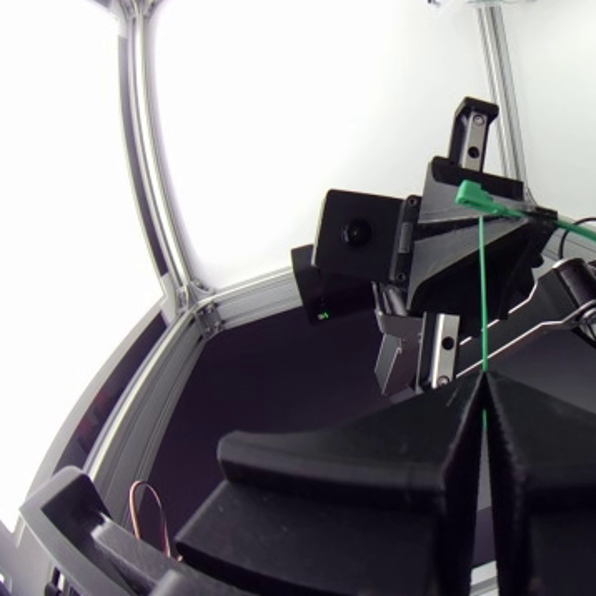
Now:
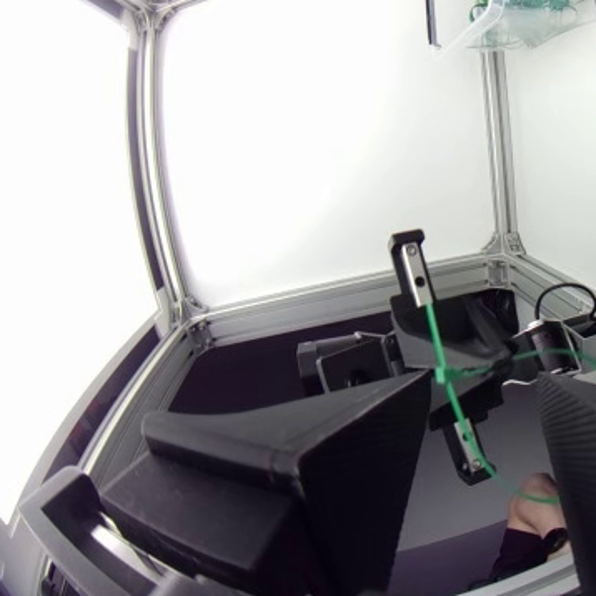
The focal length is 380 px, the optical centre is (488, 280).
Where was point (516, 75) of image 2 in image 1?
[517, 31]
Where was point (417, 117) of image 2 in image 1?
[418, 78]
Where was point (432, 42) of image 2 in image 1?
[431, 2]
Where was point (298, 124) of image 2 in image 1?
[298, 93]
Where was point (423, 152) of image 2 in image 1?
[427, 112]
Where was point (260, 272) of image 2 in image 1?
[267, 247]
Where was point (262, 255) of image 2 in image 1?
[268, 229]
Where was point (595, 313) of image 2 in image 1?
out of view
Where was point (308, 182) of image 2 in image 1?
[312, 150]
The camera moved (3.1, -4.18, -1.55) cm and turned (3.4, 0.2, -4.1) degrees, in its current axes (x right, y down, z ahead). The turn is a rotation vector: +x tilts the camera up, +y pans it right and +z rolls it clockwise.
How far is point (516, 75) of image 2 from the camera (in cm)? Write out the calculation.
Same point in image 1: (517, 31)
Lens distortion: too large to triangulate
Depth ≈ 67.3 cm
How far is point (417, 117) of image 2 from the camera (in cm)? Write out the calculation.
Same point in image 1: (418, 78)
Lens distortion: too large to triangulate
Depth ≈ 72.4 cm
